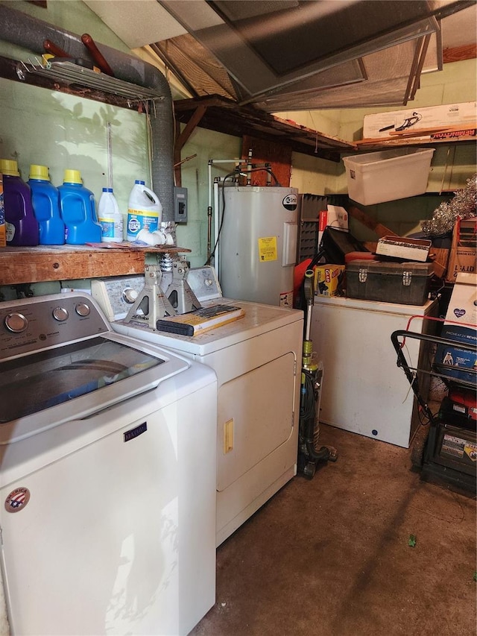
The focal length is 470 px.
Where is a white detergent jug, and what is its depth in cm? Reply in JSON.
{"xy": [142, 210], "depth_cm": 202.1}
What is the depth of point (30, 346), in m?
1.49
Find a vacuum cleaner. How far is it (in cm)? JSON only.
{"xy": [311, 396], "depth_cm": 219.7}
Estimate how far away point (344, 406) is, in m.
2.70
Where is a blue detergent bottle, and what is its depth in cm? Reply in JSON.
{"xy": [46, 206], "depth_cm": 174.9}
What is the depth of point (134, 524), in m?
1.26
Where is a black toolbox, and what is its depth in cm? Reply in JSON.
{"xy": [388, 281], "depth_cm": 251.7}
